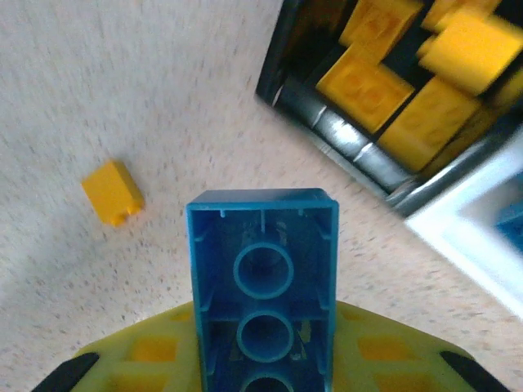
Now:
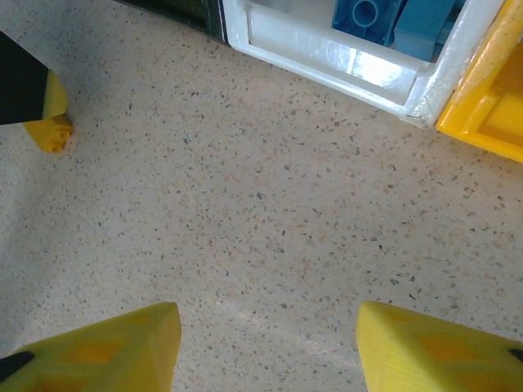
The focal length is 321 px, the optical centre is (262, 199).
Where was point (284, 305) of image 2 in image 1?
out of view
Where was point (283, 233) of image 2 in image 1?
out of view
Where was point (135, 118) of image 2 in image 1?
hidden
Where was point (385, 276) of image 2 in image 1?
out of view
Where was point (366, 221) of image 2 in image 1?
out of view
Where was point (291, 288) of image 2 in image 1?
out of view
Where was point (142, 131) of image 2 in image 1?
hidden
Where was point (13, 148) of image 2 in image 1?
[43, 192]
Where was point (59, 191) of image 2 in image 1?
[103, 268]
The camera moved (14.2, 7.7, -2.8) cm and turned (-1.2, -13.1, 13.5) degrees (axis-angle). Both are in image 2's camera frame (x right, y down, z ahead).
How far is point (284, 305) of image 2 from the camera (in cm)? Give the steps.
Match in image 1: out of view, so can't triangulate
Estimated depth ~ 21.0 cm
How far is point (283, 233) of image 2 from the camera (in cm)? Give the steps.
Match in image 1: out of view, so can't triangulate
Estimated depth ~ 20.9 cm
